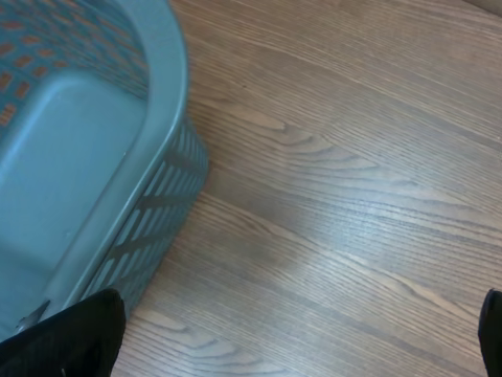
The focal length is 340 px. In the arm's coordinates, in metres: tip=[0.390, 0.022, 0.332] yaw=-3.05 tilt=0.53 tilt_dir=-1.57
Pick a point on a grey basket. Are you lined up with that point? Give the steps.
Grey basket: at (84, 155)
Where the gripper would land: (285, 237)
Error right in the image ≈ -0.259 m
Error up in the image ≈ 0.101 m
Image right, in the arm's axes = (cos(yaw), sin(yaw)) = (cos(-3.05), sin(-3.05)) = (-0.996, -0.091)
Image up, in the arm's axes = (-sin(yaw), cos(yaw)) = (0.091, -0.996)
Move = error right · image right + error up · image up = -0.259 · (-0.996, -0.091) + 0.101 · (0.091, -0.996) = (0.267, -0.077) m
New position = tip + move = (0.390, 0.022) + (0.267, -0.077) = (0.657, -0.055) m
Length of the move = √(0.267² + (-0.077)²) = 0.278 m
Lined up (within 0.02 m)? 0.278 ≥ 0.02, so no
